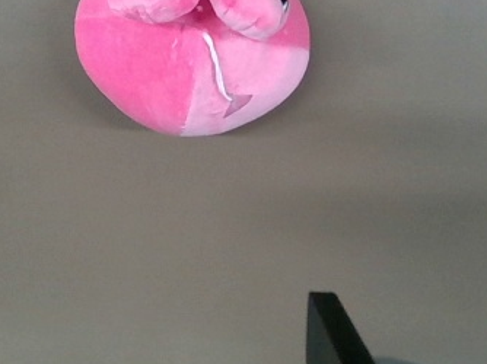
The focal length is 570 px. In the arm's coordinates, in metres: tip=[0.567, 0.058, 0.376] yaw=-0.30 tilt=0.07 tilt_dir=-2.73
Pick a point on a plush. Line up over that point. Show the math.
Plush: pixel (191, 34)
Going straight down, the gripper lands at: (185, 124)
Offset right in the image ≈ 0.005 m
Offset up in the image ≈ 0.068 m
Image right, in the arm's axes = (cos(yaw), sin(yaw)) = (cos(-0.30), sin(-0.30)) = (0.955, -0.296)
Image up, in the arm's axes = (-sin(yaw), cos(yaw)) = (0.296, 0.955)
Move = offset right × image right + offset up × image up = 0.005 × (0.955, -0.296) + 0.068 × (0.296, 0.955) = (0.025, 0.063) m
Target = tip + move = (0.567, 0.058) + (0.025, 0.063) = (0.592, 0.121) m
Distance to move = √(0.025² + 0.063²) = 0.068 m
Lined up already (within 0.02 m)? 0.068 ≥ 0.02, so no
